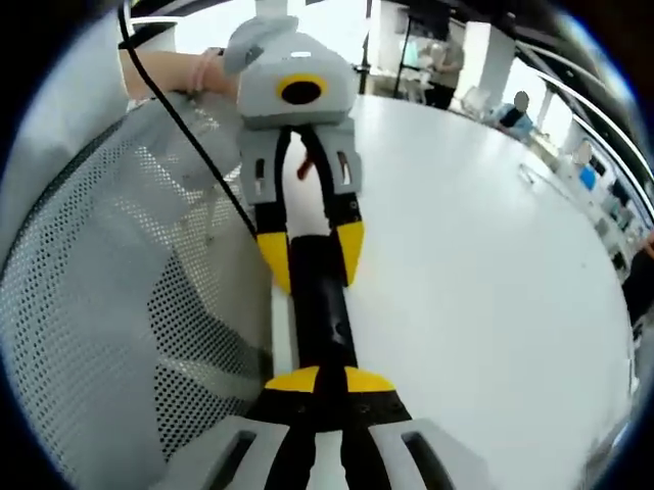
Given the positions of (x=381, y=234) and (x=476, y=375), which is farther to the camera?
(x=381, y=234)

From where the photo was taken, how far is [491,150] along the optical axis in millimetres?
421

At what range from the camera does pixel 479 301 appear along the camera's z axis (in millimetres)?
169

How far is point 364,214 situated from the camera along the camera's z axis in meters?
0.221

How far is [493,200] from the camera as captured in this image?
267 millimetres

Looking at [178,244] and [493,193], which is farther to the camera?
[493,193]

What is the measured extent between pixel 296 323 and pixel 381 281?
0.078m

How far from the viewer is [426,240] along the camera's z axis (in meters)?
0.207

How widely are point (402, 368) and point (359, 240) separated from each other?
10.0 cm

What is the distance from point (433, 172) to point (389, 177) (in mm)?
90

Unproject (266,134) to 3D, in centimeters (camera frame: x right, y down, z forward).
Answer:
(-4.4, -9.1, 12.8)

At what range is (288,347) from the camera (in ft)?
0.467

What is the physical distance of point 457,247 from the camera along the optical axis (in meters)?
0.204

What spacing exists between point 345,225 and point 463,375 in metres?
0.153

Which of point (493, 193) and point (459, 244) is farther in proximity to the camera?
point (493, 193)

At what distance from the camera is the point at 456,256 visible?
0.197 meters

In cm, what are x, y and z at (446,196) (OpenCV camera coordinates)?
(16.1, -9.2, 25.5)
